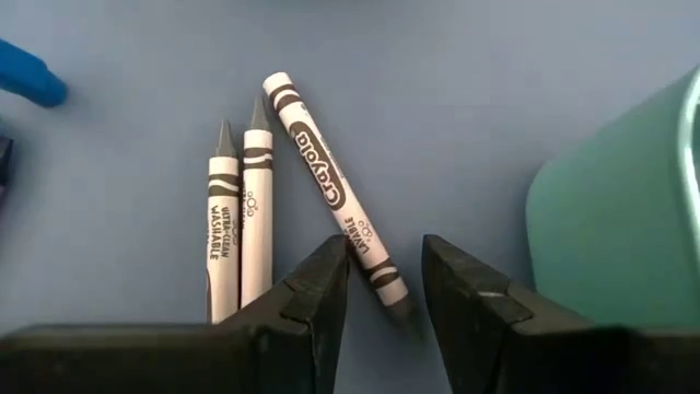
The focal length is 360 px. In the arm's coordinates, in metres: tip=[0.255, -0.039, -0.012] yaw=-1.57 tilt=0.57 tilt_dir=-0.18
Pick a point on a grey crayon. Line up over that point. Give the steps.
Grey crayon: pixel (329, 186)
Where the gripper would land: (383, 257)
Error right in the picture ≈ -0.017 m
Error up in the picture ≈ 0.021 m
Picture right, in the arm's axes = (cos(yaw), sin(yaw)) = (cos(-1.57), sin(-1.57)) = (0.001, -1.000)
Picture up, in the arm's axes = (-sin(yaw), cos(yaw)) = (1.000, 0.001)
Move = error right × picture right + error up × picture up = -0.017 × (0.001, -1.000) + 0.021 × (1.000, 0.001) = (0.021, 0.017) m
Goal = tip + move = (0.255, -0.039) + (0.021, 0.017) = (0.276, -0.022) m
Length of the move = √(0.021² + 0.017²) = 0.027 m
Lined up already (within 0.02 m)? 0.027 ≥ 0.02, so no
